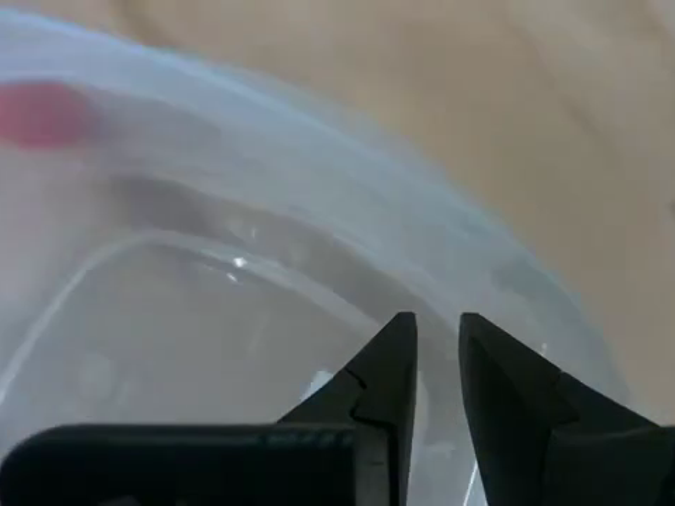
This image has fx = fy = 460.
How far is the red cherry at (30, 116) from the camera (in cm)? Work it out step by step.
Real size ≈ 1.8 cm
Opposite edges: (30, 82), (30, 148)
Size in the image = 148 − 82 = 66 px
Distance = focal length × real size ÷ size in the image = 460 × 1.8 ÷ 66 = 12.5 cm
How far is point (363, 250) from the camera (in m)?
0.13
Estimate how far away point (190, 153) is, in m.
0.12
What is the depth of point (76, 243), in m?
0.12
